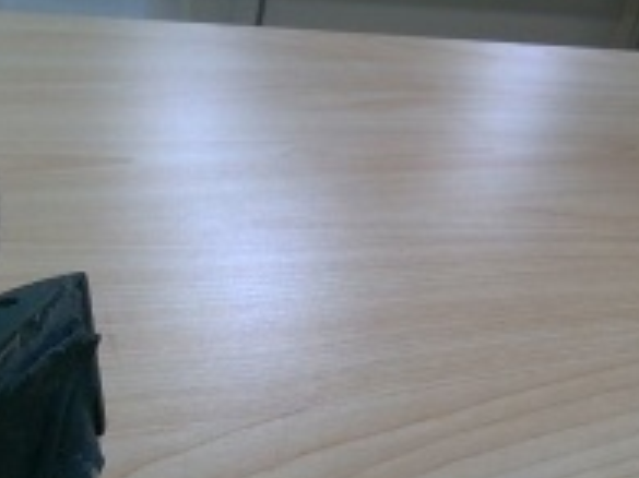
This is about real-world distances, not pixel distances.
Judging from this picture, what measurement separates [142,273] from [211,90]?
0.170 metres

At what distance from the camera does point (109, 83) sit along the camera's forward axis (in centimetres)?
36.0

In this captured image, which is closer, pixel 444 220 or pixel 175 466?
pixel 175 466

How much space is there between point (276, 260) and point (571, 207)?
14.6 centimetres

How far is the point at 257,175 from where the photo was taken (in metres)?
0.295

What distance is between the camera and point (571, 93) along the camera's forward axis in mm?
469

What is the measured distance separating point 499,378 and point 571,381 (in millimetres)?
23

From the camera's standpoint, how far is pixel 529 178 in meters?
0.335

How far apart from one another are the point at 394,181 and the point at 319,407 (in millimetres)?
147

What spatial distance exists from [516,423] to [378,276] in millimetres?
74

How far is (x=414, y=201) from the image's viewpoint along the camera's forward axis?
297mm

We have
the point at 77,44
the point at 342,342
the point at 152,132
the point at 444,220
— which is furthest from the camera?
the point at 77,44

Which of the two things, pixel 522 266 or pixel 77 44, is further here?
pixel 77 44

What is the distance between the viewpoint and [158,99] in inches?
13.81

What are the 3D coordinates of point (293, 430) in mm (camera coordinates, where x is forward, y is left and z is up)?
(177, 6, -48)

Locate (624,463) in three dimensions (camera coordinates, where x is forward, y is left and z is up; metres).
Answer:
(0.181, -0.082, -0.060)

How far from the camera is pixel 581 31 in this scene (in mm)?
1881

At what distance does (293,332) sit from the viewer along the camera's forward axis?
0.211 m

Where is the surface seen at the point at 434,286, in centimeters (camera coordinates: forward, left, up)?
(24.3, -4.0, -1.7)

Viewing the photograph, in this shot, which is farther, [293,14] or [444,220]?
[293,14]

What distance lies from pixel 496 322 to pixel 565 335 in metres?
0.023

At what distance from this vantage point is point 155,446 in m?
0.167

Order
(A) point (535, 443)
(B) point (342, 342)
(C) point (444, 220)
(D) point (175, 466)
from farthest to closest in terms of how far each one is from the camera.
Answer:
(C) point (444, 220) > (B) point (342, 342) > (A) point (535, 443) > (D) point (175, 466)
